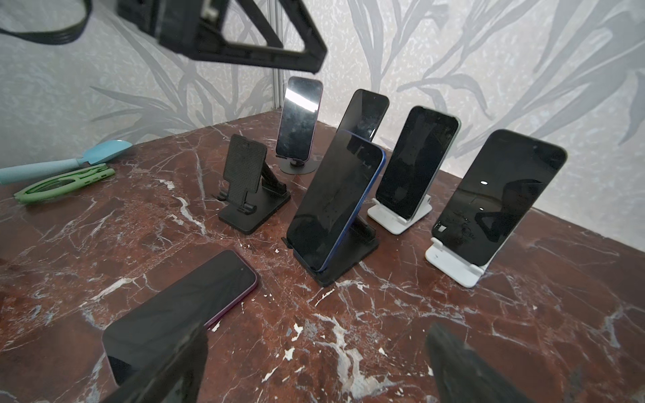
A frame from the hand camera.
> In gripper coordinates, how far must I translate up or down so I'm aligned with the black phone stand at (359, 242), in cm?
11.1 down
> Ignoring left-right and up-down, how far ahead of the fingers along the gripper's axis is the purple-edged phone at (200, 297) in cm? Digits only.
12.5
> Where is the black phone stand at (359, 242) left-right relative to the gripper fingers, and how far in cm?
6.3 right
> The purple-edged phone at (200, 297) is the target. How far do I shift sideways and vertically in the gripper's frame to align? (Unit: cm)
13.4 left / 11.9 down
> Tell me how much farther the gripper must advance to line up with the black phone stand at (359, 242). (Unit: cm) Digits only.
21.5
